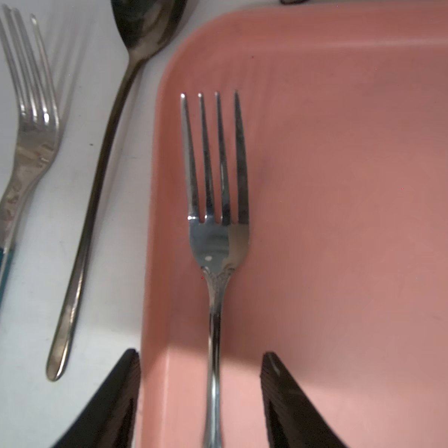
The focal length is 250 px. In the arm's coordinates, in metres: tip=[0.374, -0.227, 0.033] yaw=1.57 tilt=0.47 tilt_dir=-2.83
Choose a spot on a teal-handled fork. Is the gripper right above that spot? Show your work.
Teal-handled fork: at (38, 122)
Where the gripper would land: (208, 337)
Offset right in the image ~ -0.089 m
Offset up in the image ~ 0.097 m
Image right, in the arm's axes = (cos(yaw), sin(yaw)) = (cos(1.57), sin(1.57)) = (0.001, 1.000)
Image up, in the arm's axes = (-sin(yaw), cos(yaw)) = (-1.000, 0.001)
Move = offset right * image right + offset up * image up = -0.089 * (0.001, 1.000) + 0.097 * (-1.000, 0.001) = (-0.097, -0.089) m
Goal = tip + move = (0.374, -0.227) + (-0.097, -0.089) = (0.277, -0.316) m
Distance to move = sqrt((-0.097)**2 + (-0.089)**2) = 0.132 m
Lined up (within 0.02 m)? 0.132 >= 0.02, so no
